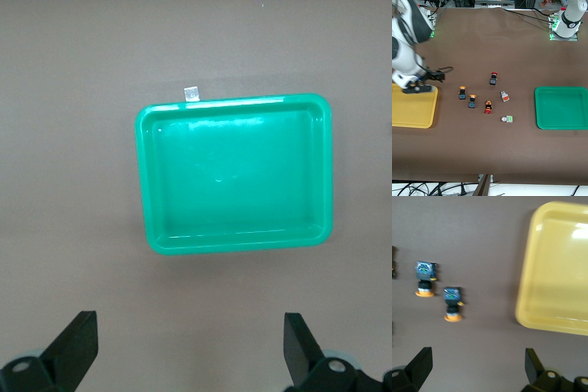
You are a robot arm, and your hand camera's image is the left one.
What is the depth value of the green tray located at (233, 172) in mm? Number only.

572

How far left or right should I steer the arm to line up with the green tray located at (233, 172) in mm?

50 to the right

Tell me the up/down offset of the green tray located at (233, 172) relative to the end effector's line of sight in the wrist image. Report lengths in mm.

74 up

